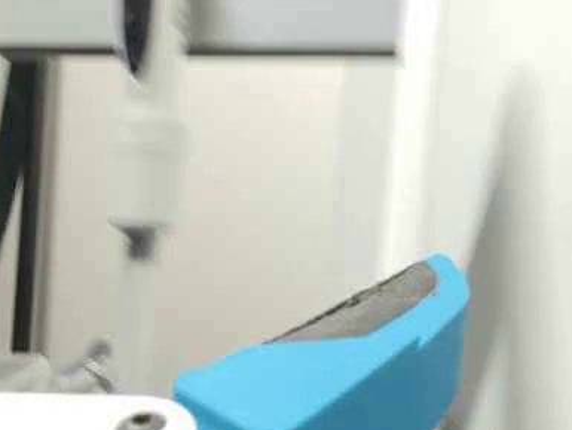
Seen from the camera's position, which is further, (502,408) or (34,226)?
(34,226)

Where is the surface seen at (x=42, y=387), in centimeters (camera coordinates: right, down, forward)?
(-15.0, 10.7, 42.9)

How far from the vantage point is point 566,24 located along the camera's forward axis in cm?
32.1

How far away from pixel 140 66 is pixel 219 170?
936 mm

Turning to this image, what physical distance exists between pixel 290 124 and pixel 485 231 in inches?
34.29

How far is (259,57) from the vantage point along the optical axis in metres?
0.367

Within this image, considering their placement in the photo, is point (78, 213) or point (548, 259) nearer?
point (548, 259)

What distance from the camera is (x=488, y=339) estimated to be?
37.7 cm

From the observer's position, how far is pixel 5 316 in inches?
53.83

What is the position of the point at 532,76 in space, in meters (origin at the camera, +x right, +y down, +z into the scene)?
(0.136, -0.077, 0.346)

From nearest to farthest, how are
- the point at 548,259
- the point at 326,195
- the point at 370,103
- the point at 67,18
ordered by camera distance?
1. the point at 548,259
2. the point at 67,18
3. the point at 370,103
4. the point at 326,195

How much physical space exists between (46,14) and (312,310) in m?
0.903

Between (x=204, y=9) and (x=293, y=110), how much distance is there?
0.864 meters

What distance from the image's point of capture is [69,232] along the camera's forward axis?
1351 millimetres

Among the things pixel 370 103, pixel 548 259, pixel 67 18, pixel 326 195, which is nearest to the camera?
pixel 548 259

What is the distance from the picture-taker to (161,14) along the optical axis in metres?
0.334

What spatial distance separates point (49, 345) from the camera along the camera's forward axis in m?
1.369

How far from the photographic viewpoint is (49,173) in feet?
4.464

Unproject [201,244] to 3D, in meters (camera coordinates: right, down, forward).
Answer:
(-0.163, 0.057, 1.285)

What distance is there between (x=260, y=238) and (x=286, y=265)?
7.1 centimetres

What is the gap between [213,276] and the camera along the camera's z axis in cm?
128.2

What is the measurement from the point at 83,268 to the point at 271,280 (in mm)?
381

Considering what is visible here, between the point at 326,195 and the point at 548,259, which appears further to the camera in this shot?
the point at 326,195
